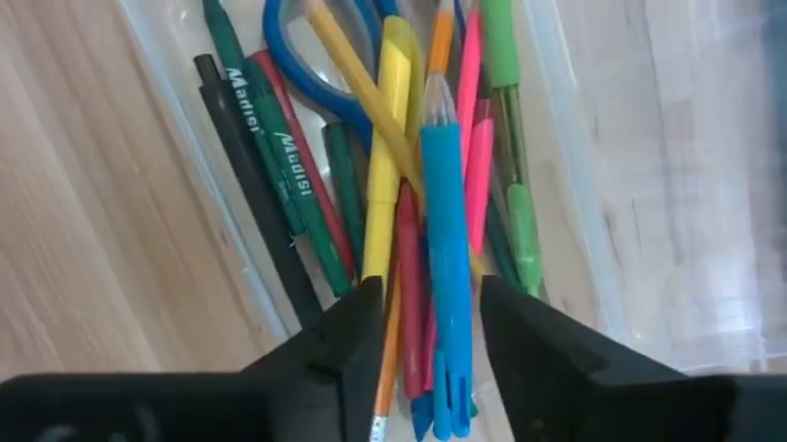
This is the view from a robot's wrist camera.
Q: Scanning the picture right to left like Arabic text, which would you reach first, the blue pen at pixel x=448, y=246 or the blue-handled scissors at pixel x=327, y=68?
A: the blue pen
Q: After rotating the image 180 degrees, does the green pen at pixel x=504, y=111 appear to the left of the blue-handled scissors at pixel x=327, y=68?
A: yes
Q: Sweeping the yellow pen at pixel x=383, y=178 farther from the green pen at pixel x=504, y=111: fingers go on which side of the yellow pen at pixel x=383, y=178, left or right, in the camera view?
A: right
